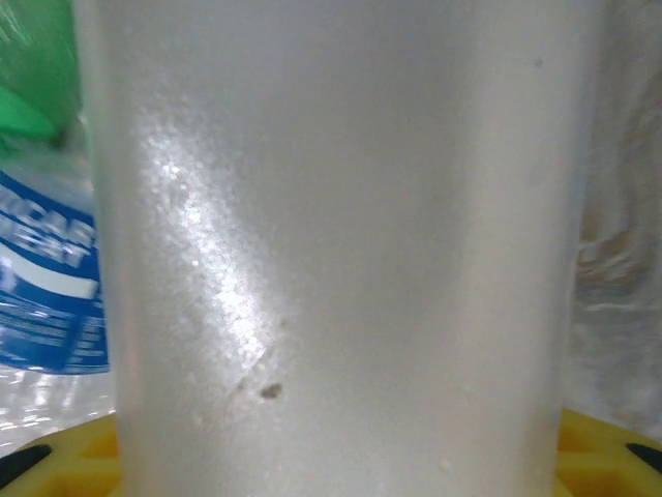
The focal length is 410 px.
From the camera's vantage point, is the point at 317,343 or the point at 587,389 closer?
the point at 317,343

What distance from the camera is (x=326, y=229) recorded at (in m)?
0.051

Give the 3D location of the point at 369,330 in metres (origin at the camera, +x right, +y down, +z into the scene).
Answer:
(0.005, 0.011, 0.053)

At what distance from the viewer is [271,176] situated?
51 millimetres

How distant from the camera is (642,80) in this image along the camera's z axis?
0.495ft

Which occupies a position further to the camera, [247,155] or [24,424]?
[24,424]

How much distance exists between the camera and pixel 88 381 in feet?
0.530

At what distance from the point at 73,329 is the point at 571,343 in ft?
0.553

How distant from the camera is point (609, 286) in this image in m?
0.150

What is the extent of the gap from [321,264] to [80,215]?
0.301 feet

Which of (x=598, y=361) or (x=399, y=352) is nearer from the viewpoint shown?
(x=399, y=352)

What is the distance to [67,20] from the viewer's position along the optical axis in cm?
13.3

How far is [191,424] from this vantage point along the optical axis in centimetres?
5.3

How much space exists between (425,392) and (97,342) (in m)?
0.105

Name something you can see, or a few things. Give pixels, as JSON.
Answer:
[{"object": "frosted clear plastic bottle", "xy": [341, 249]}]

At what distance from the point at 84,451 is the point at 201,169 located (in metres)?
0.048

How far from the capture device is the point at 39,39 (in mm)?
130

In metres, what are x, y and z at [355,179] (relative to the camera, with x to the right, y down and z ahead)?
(0.003, -0.009, 0.051)
